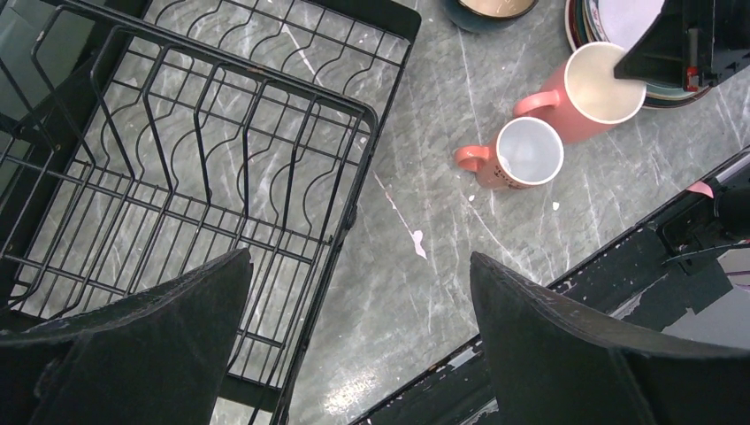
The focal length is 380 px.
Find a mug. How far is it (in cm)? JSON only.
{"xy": [571, 106], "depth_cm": 35.6}
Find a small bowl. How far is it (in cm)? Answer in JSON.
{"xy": [488, 21], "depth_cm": 41.3}
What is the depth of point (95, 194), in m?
0.393
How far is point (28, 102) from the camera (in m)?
0.316
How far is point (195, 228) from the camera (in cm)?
40.1
